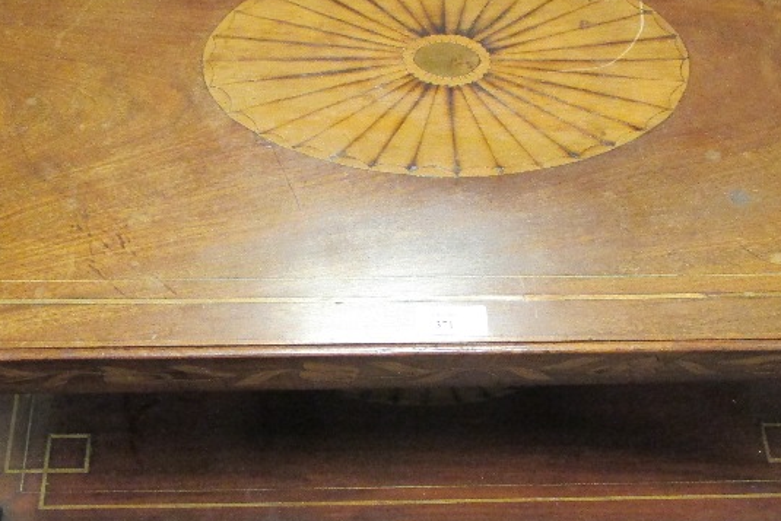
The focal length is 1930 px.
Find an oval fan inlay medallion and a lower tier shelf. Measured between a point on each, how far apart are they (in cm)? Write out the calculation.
Oval fan inlay medallion: pixel (445, 64), depth ~ 117.0 cm
Lower tier shelf: pixel (425, 476), depth ~ 123.9 cm
Difference across the image ~ 25.7 cm
Depth difference = 123.9 - 117.0 = 6.9 cm
Straight-line distance = sqrt(difference across the image**2 + depth difference**2) = sqrt(25.7**2 + 6.9**2) = 26.6 cm
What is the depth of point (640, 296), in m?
1.06
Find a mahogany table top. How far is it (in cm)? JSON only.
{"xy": [431, 120], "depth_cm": 114.0}
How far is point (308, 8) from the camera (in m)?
1.19
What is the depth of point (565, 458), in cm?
124.9
